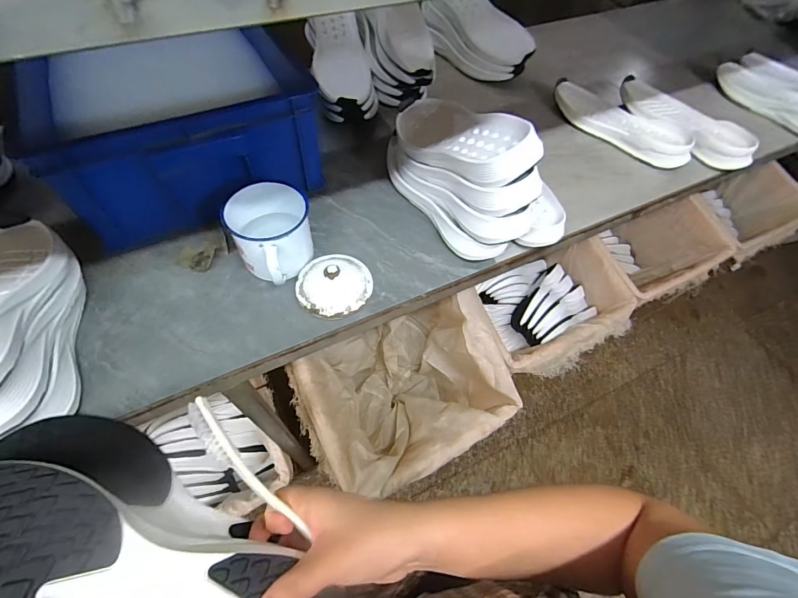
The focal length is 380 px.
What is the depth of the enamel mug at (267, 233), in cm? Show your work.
Endpoints: (275, 182), (275, 285)
Real size: about 14.0 cm
Size in pixels = 285 - 182 = 103 px
Depth = focal length * real size / size in pixels = 380 * 14.0 / 103 = 51.7 cm
